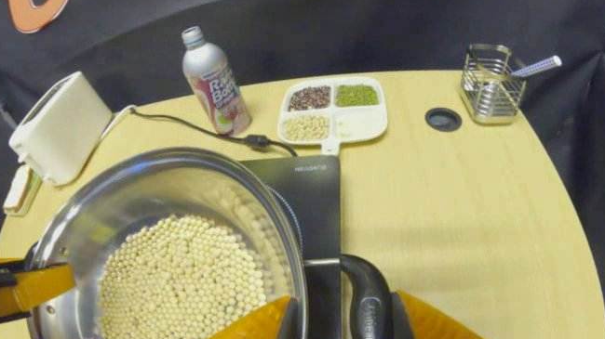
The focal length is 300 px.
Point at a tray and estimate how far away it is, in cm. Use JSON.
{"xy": [357, 123], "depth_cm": 41.4}
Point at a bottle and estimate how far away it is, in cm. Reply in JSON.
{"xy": [205, 60], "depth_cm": 34.3}
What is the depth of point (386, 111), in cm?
41.8
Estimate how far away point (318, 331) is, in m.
0.206
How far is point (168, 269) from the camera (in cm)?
21.7
